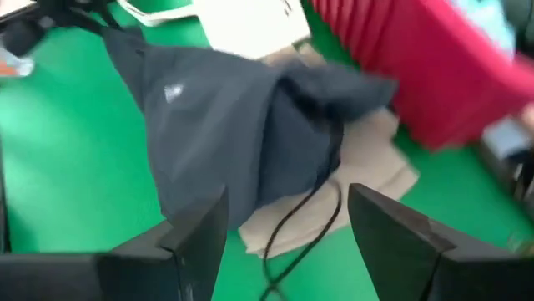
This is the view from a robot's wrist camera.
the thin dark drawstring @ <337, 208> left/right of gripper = Right.
